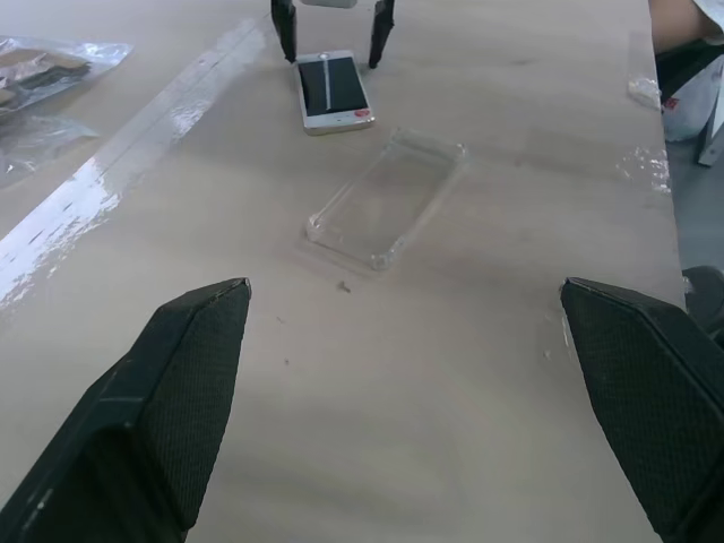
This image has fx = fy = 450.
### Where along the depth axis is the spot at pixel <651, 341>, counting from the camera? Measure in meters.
approximately 0.068 metres

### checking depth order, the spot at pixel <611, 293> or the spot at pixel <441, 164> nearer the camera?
the spot at pixel <611, 293>

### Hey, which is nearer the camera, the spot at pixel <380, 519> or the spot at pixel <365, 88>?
the spot at pixel <380, 519>

